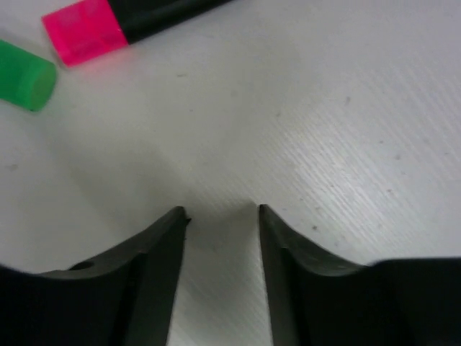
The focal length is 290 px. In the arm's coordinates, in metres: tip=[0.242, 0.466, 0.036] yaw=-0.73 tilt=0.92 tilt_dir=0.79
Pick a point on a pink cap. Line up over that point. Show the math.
Pink cap: at (83, 30)
Spot straight below the gripper: (221, 211)
Error right in the image ≈ -0.063 m
Error up in the image ≈ 0.086 m
Image right, in the arm's axes = (cos(yaw), sin(yaw)) = (cos(-0.73), sin(-0.73)) = (0.745, -0.667)
Image up, in the arm's axes = (-sin(yaw), cos(yaw)) = (0.667, 0.745)
Move = error right × image right + error up × image up = -0.063 × (0.745, -0.667) + 0.086 × (0.667, 0.745) = (0.010, 0.106) m
Target = tip + move = (0.242, 0.466) + (0.010, 0.106) = (0.252, 0.572) m
Length of the move = √(0.010² + 0.106²) = 0.106 m
Lined up before the move (within 0.02 m)? 0.106 ≥ 0.02, so no
